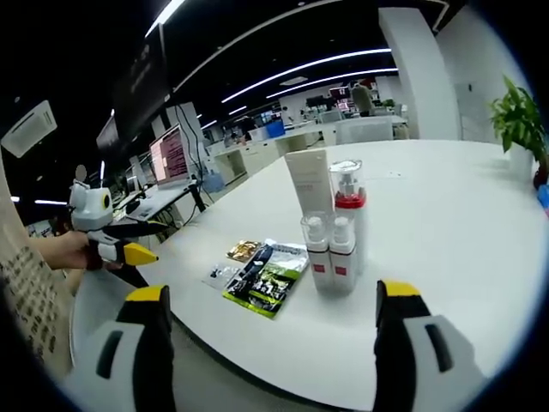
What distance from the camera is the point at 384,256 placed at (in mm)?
246

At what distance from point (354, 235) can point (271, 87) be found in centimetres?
594.8

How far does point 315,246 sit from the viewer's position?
200 millimetres

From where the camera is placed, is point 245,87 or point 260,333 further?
point 245,87

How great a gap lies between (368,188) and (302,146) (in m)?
3.12

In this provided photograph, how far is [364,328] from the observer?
158 millimetres

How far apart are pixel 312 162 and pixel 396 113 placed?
4475 millimetres

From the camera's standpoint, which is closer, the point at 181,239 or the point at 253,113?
the point at 181,239

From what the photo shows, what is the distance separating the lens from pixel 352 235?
183 mm

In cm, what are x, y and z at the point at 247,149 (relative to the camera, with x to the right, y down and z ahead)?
(-44.0, -97.2, 305.8)

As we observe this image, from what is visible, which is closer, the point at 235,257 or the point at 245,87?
the point at 235,257

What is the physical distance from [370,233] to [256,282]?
0.753ft

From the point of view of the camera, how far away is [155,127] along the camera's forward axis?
143.80 inches

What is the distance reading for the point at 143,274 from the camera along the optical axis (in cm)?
40.1

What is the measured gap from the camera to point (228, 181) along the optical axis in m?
3.75

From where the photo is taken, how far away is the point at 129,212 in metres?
0.62

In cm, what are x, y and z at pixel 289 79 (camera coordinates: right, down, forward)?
(53.1, -389.3, 458.7)
